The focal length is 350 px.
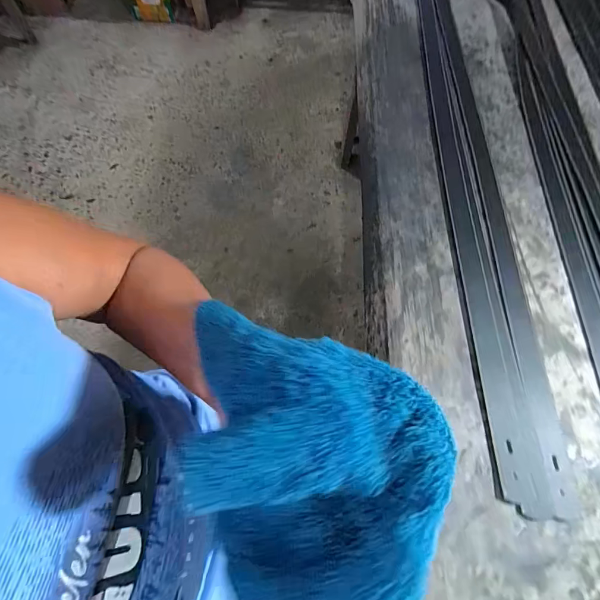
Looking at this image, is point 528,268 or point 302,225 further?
point 302,225

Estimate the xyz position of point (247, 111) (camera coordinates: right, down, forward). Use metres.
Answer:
(-0.247, -0.900, 1.625)

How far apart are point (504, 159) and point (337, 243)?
0.829 m

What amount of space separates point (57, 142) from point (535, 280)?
1.800 m

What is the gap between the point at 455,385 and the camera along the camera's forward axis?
409mm

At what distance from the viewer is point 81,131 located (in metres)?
1.536

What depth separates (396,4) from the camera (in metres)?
0.675

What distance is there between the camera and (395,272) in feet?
1.519

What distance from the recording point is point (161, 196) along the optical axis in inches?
56.94

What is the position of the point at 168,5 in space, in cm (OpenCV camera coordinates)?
(-64.4, -145.9, 166.9)

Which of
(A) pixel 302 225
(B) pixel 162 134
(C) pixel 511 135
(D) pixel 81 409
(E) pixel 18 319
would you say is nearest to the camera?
(E) pixel 18 319

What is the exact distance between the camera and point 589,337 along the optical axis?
17.00 inches

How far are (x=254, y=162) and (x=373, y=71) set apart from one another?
986mm

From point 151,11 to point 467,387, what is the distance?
7.579 feet

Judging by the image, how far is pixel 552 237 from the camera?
0.490m

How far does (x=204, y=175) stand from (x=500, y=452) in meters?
1.465

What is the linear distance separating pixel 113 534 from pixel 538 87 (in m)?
0.861

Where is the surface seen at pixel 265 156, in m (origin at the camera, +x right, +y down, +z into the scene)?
(-0.148, -0.639, 1.523)

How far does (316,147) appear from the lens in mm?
1528

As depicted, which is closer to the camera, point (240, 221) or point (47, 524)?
point (47, 524)

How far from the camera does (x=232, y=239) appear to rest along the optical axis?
142.4 centimetres

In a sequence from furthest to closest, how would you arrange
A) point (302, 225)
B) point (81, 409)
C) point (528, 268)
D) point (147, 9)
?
point (147, 9)
point (302, 225)
point (528, 268)
point (81, 409)

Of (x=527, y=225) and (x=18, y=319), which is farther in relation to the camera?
(x=527, y=225)
